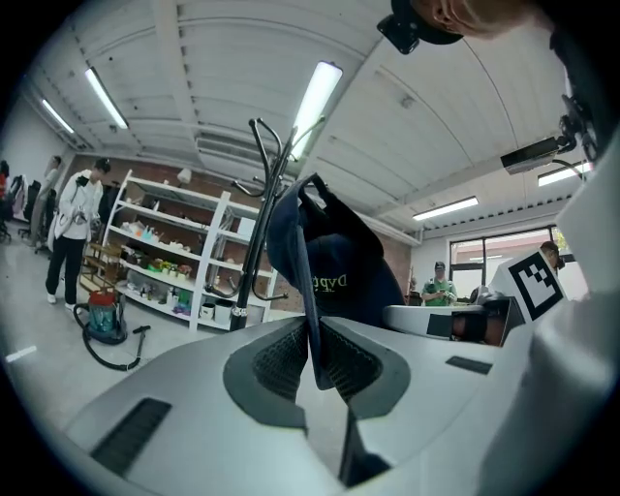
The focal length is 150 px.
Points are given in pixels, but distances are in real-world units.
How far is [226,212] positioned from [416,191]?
3.315m

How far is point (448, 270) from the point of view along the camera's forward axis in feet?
9.386

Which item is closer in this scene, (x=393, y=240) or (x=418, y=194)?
(x=418, y=194)

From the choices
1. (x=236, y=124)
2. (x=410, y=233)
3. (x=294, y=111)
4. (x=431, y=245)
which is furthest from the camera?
(x=410, y=233)

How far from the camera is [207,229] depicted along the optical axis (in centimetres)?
169.7

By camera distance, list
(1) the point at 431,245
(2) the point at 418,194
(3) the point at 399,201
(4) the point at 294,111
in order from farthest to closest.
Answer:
1. (1) the point at 431,245
2. (3) the point at 399,201
3. (2) the point at 418,194
4. (4) the point at 294,111

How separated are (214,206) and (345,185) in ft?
7.657

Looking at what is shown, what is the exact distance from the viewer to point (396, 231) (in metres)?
3.214

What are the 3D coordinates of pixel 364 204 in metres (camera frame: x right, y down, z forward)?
(1.186, -0.965, 3.166)

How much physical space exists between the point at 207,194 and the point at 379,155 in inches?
115.04

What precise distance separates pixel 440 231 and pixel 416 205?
143.4 cm

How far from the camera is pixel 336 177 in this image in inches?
97.52

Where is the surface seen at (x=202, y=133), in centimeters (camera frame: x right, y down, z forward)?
(-174.3, -181.5, 164.6)

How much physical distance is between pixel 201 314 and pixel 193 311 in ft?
0.398

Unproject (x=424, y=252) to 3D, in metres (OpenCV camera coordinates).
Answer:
(3.199, 0.150, 3.590)

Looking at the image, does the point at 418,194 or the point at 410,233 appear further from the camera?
the point at 410,233

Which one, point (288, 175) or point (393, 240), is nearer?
point (288, 175)

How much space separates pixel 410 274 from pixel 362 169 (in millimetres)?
3470

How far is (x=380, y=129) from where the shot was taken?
134.4cm

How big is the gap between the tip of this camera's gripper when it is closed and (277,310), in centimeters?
273.1

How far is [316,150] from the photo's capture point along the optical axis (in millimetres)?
1708

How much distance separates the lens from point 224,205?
1812 millimetres

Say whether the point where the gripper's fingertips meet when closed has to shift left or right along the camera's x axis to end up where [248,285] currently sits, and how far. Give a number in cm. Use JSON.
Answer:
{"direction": "left", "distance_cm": 20.3}

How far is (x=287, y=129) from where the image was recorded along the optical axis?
5.297 ft

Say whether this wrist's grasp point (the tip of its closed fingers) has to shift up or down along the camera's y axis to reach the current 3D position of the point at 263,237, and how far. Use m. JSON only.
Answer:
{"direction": "up", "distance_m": 0.083}

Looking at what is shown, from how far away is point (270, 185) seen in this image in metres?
0.462

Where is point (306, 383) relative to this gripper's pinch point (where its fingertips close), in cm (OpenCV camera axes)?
(-6.9, 132.0, 105.1)
